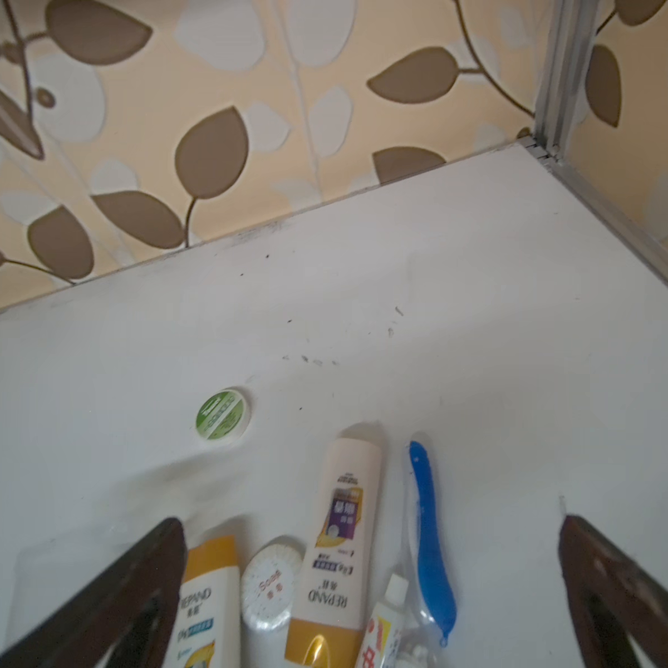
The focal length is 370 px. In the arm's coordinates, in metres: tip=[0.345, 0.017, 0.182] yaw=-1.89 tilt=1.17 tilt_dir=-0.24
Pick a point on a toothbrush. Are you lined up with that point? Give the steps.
Toothbrush: pixel (428, 538)
Going straight down, the gripper lands at: (424, 615)
Error right in the image: about 0.007 m
Error up in the image: about 0.038 m
Image right, in the arm's axes = (cos(yaw), sin(yaw)) = (cos(-1.89), sin(-1.89)) = (-0.314, -0.949)
Image up, in the arm's axes = (-sin(yaw), cos(yaw)) = (0.949, -0.314)
Move = error right * image right + error up * image up = 0.007 * (-0.314, -0.949) + 0.038 * (0.949, -0.314) = (0.034, -0.019) m
Goal = tip + move = (0.345, 0.017) + (0.034, -0.019) = (0.379, -0.002) m
Length of the move = sqrt(0.034^2 + (-0.019)^2) = 0.039 m
Lined up (within 0.02 m)? 0.039 >= 0.02, so no
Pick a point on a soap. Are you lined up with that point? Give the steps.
Soap: pixel (271, 583)
Going straight down, the gripper lands at: (424, 615)
Error right in the image: about -0.101 m
Error up in the image: about 0.017 m
Image right, in the arm's axes = (cos(yaw), sin(yaw)) = (cos(-1.89), sin(-1.89)) = (-0.314, -0.949)
Image up, in the arm's axes = (-sin(yaw), cos(yaw)) = (0.949, -0.314)
Move = error right * image right + error up * image up = -0.101 * (-0.314, -0.949) + 0.017 * (0.949, -0.314) = (0.048, 0.091) m
Goal = tip + move = (0.345, 0.017) + (0.048, 0.091) = (0.393, 0.108) m
Length of the move = sqrt(0.048^2 + 0.091^2) = 0.103 m
Lined up (within 0.02 m)? 0.103 >= 0.02, so no
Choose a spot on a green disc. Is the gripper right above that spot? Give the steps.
Green disc: pixel (222, 413)
Going straight down, the gripper lands at: (424, 615)
Error right in the image: about -0.164 m
Error up in the image: about 0.137 m
Image right, in the arm's axes = (cos(yaw), sin(yaw)) = (cos(-1.89), sin(-1.89)) = (-0.314, -0.949)
Image up, in the arm's axes = (-sin(yaw), cos(yaw)) = (0.949, -0.314)
Move = error right * image right + error up * image up = -0.164 * (-0.314, -0.949) + 0.137 * (0.949, -0.314) = (0.182, 0.113) m
Goal = tip + move = (0.345, 0.017) + (0.182, 0.113) = (0.527, 0.130) m
Length of the move = sqrt(0.182^2 + 0.113^2) = 0.214 m
Lined up (within 0.02 m)? 0.214 >= 0.02, so no
